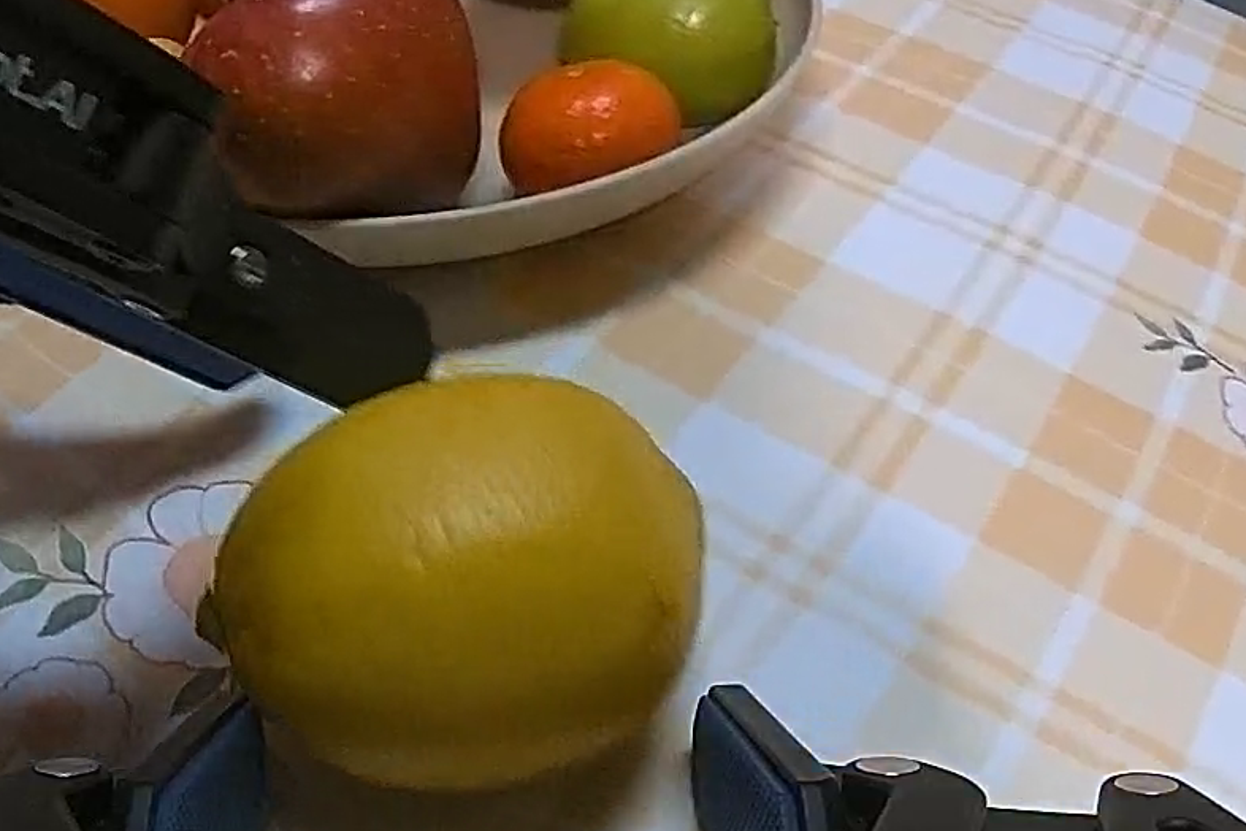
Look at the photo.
I want to know how far the loose lemon @ 458,581 is from the camera. Report lengths in inches. Number only. Answer: 4.7
I want to know how far the checked tablecloth @ 1169,216 is from the camera. Report lengths in inches. Number only. Answer: 9.6
open gripper how much for the loose lemon @ 458,581, in inches? Number only. Answer: 2.0
